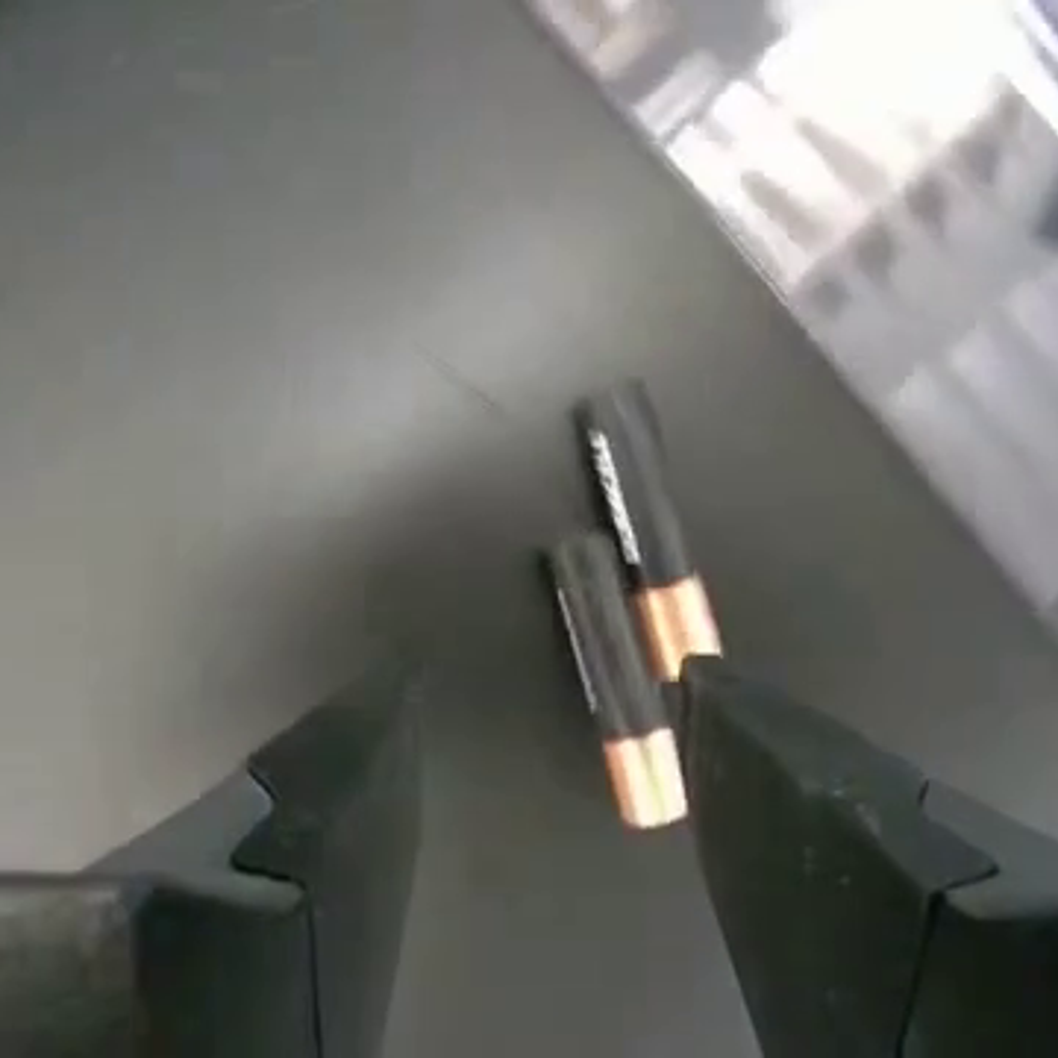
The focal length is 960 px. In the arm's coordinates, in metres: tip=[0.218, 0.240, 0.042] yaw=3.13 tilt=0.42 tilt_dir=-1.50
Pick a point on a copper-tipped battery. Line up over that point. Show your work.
Copper-tipped battery: at (586, 571)
Going straight down, the gripper lands at: (543, 681)
Error right in the picture: about 0.006 m
Error up in the picture: about 0.016 m
Picture right, in the arm's axes = (cos(yaw), sin(yaw)) = (cos(3.13), sin(3.13)) = (-1.000, 0.012)
Picture up, in the arm's axes = (-sin(yaw), cos(yaw)) = (-0.012, -1.000)
Move = error right * picture right + error up * picture up = 0.006 * (-1.000, 0.012) + 0.016 * (-0.012, -1.000) = (-0.006, -0.016) m
Goal = tip + move = (0.218, 0.240) + (-0.006, -0.016) = (0.212, 0.224) m
Distance to move = sqrt((-0.006)^2 + (-0.016)^2) = 0.017 m
Already lined up (within 0.02 m)? 0.017 < 0.02, so yes
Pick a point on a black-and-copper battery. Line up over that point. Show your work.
Black-and-copper battery: at (618, 424)
Going straight down, the gripper lands at: (543, 681)
Error right in the picture: about 0.011 m
Error up in the picture: about 0.037 m
Picture right, in the arm's axes = (cos(yaw), sin(yaw)) = (cos(3.13), sin(3.13)) = (-1.000, 0.012)
Picture up, in the arm's axes = (-sin(yaw), cos(yaw)) = (-0.012, -1.000)
Move = error right * picture right + error up * picture up = 0.011 * (-1.000, 0.012) + 0.037 * (-0.012, -1.000) = (-0.011, -0.037) m
Goal = tip + move = (0.218, 0.240) + (-0.011, -0.037) = (0.207, 0.203) m
Distance to move = sqrt((-0.011)^2 + (-0.037)^2) = 0.039 m
Already lined up (within 0.02 m)? 0.039 >= 0.02, so no
